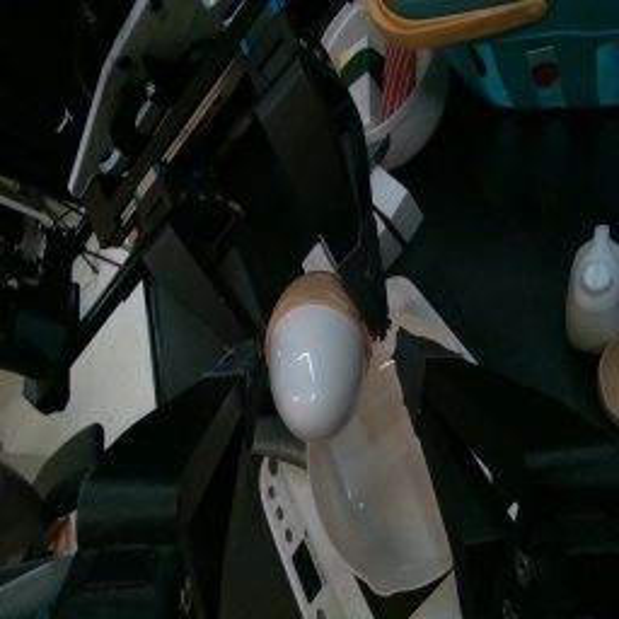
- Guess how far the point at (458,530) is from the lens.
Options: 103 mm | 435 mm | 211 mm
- 103 mm
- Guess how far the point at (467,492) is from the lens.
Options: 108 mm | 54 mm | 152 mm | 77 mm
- 108 mm
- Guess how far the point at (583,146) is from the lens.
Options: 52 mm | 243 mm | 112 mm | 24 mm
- 243 mm
